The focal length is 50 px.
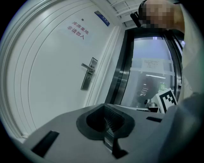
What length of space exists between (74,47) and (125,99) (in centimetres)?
81.8

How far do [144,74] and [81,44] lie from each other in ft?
2.788

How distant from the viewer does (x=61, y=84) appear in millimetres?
304

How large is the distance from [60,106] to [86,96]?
26.2 centimetres

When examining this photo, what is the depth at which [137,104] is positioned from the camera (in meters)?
0.519

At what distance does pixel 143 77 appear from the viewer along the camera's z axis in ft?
1.842

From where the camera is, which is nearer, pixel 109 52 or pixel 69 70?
pixel 69 70

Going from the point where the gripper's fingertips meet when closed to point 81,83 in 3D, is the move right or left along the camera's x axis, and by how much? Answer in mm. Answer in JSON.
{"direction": "left", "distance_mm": 197}

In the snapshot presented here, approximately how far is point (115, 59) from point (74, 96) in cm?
69.2

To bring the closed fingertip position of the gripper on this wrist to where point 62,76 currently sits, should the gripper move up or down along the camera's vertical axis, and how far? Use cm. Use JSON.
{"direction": "up", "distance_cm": 8.8}

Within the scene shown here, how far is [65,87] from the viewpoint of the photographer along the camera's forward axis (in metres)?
0.325

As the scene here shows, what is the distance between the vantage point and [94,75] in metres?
0.481

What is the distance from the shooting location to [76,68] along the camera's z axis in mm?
363

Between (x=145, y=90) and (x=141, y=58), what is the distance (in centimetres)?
53.0

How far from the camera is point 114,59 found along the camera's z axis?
649mm

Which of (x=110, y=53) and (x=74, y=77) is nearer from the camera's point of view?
(x=74, y=77)

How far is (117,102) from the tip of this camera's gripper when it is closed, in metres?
0.627

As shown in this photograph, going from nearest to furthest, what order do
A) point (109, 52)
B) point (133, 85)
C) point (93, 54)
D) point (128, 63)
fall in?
point (93, 54)
point (109, 52)
point (133, 85)
point (128, 63)

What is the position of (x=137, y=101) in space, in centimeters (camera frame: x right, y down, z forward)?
(46.4, 27.5, 52.8)

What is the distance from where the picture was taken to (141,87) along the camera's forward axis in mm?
548

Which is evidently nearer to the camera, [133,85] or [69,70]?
[69,70]

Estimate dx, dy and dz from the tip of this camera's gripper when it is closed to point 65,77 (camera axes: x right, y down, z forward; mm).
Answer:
(-295, -84, 208)

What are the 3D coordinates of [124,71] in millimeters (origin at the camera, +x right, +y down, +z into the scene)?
(346, -148, 716)

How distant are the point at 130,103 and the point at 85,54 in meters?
0.790

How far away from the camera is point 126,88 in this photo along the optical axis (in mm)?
639

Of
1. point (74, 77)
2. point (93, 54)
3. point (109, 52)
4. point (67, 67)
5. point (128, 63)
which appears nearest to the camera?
point (67, 67)

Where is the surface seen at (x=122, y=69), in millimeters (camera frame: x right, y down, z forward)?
(303, -184, 700)
